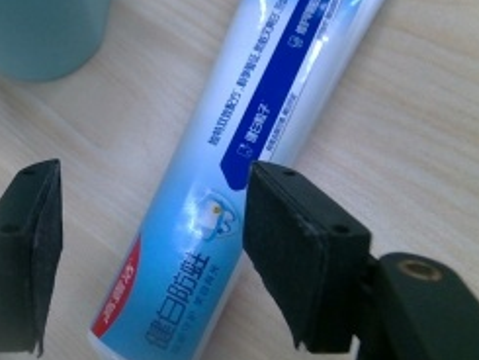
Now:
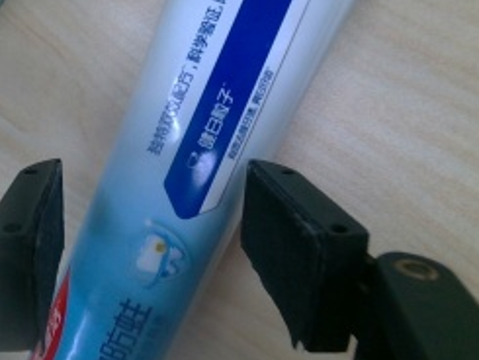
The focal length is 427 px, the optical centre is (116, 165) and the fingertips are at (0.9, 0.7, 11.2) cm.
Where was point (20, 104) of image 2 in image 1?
[99, 127]
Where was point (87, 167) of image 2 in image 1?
[148, 177]
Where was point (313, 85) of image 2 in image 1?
[323, 119]
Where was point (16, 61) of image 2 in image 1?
[99, 96]
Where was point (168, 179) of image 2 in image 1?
[223, 162]
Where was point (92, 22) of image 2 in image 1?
[160, 72]
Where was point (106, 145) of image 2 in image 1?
[166, 156]
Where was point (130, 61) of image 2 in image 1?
[186, 100]
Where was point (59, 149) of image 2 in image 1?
[127, 162]
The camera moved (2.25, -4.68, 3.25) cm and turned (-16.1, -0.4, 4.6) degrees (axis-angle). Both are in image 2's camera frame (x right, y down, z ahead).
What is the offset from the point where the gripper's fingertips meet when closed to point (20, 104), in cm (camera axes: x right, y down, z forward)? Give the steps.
In image 1: (99, 127)
Lens distortion: small
Without the rotation = (99, 127) rotated by (16.1, 0.4, -4.6) degrees = (93, 1)
Parallax in y = 1 - 104 = -103 px
Pixels from centre = 1 - 165 = -164 px
Depth = (focal length * move down - pixels from centre * move ahead) / parallax = (427 * (-4.68) - (-164) * 3.25) / (-103) = (-1998.36 - (-533)) / (-103) = -1465.36 / (-103) = 14.2 cm
Right of the camera = (x - centre x) * depth / focal length = (20 - 116) * 14.2 / 427 = -3.2 cm
Down from the camera = (y - centre y) * depth / focal length = (104 - 165) * 14.2 / 427 = -2.0 cm
From the fingertips = (right, down, depth) - fingertips = (-3.2, -2.0, 14.2) - (0.9, 0.7, 11.2) = (-4.1, -2.7, 3.0) cm
Between the fingers? no
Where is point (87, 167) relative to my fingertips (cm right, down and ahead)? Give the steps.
In image 1: (148, 177)
Lens distortion: small
Without the rotation = (148, 177) rotated by (16.1, 0.4, -4.6) degrees = (148, 52)
Parallax in y = 52 - 167 = -115 px
Pixels from centre = 52 - 165 = -113 px
Depth = (focal length * move down - pixels from centre * move ahead) / parallax = (427 * (-4.68) - (-113) * 3.25) / (-115) = (-1998.36 - (-367.25)) / (-115) = -1631.11 / (-115) = 14.2 cm
Right of the camera = (x - centre x) * depth / focal length = (87 - 116) * 14.2 / 427 = -1.0 cm
Down from the camera = (y - centre y) * depth / focal length = (167 - 165) * 14.2 / 427 = 0.1 cm
From the fingertips = (right, down, depth) - fingertips = (-1.0, 0.1, 14.2) - (0.9, 0.7, 11.2) = (-1.9, -0.6, 3.0) cm
Between the fingers? no
